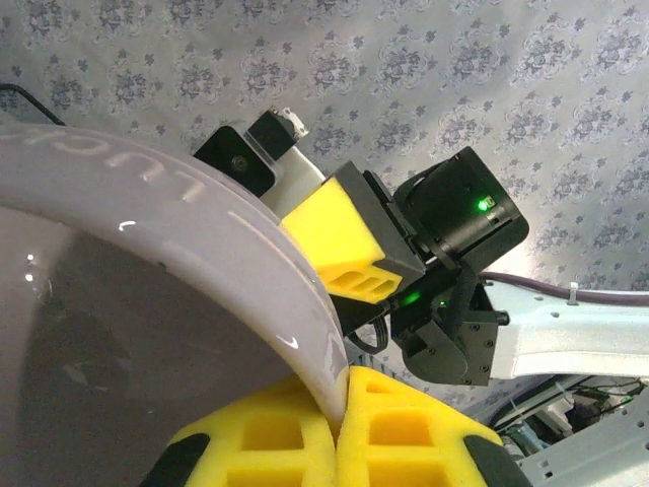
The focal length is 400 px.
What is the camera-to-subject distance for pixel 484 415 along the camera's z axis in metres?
0.78

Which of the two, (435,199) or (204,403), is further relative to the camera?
(435,199)

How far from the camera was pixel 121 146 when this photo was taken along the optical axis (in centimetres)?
6.7

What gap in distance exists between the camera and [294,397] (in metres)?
0.08

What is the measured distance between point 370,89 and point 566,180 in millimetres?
307

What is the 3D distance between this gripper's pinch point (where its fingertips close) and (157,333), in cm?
6.9

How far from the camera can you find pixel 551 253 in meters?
0.62

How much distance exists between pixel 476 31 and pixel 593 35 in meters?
0.14

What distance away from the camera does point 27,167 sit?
0.06 meters

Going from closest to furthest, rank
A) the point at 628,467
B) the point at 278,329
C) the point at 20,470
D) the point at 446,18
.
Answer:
1. the point at 278,329
2. the point at 20,470
3. the point at 628,467
4. the point at 446,18

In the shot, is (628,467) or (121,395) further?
(628,467)

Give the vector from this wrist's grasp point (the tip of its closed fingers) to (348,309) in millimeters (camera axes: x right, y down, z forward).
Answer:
(8, -3, 100)

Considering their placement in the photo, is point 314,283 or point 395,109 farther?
point 395,109

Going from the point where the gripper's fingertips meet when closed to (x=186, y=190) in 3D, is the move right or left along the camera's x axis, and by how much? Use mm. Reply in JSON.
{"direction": "left", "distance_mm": 24}

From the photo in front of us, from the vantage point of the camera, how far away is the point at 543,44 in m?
0.48

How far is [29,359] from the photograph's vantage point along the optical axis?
0.12 metres

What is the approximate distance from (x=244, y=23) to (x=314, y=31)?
84mm

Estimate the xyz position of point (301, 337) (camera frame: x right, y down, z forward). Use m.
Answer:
(-0.005, 0.015, 0.065)

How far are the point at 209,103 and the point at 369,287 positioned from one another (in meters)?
0.45

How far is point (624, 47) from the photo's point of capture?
0.47 meters

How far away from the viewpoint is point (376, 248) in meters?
0.13

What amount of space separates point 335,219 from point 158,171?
0.08m

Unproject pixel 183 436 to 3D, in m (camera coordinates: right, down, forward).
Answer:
(-0.023, 0.030, 0.062)

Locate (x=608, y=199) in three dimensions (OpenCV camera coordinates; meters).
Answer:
(0.406, -0.065, 0.572)

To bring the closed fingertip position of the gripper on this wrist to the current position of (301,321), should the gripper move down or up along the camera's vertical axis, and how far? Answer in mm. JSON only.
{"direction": "up", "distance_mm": 22}

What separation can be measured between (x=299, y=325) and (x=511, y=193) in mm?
578

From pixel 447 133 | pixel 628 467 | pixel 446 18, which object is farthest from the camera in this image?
pixel 447 133
